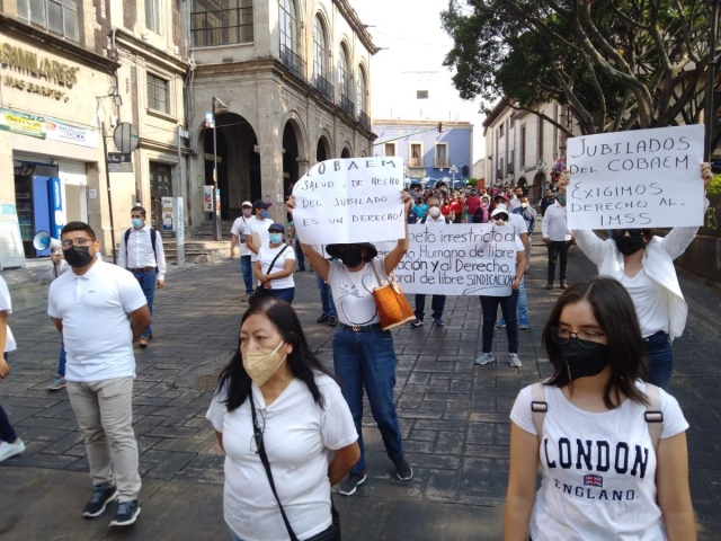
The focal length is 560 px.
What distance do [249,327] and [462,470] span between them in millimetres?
2299

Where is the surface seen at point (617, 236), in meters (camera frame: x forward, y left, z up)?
(3.64, -1.66, 0.22)

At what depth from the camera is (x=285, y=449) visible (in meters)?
2.05

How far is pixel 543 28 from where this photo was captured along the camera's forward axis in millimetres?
12789

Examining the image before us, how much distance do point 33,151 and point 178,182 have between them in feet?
23.3

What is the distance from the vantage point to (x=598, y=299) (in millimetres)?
1789

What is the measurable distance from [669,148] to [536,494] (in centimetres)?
272

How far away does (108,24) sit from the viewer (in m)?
17.6

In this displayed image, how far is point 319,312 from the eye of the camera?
959 cm

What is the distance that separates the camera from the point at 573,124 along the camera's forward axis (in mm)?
34469

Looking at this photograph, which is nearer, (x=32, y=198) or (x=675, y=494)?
(x=675, y=494)

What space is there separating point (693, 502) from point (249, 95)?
71.8 feet

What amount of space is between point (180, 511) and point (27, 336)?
5.94 meters

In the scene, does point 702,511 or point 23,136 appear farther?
point 23,136

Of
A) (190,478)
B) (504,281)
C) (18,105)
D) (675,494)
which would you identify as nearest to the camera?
(675,494)

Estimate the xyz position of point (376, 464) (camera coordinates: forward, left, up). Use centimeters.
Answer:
(400, -12, -138)

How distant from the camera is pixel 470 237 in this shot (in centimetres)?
658

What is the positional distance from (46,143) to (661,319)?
52.7ft

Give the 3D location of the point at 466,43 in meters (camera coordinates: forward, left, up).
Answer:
(17.91, -3.38, 7.20)

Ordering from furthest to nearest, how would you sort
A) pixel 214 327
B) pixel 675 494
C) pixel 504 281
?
1. pixel 214 327
2. pixel 504 281
3. pixel 675 494

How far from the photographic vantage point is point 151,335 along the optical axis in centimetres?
785

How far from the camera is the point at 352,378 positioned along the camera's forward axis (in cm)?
358
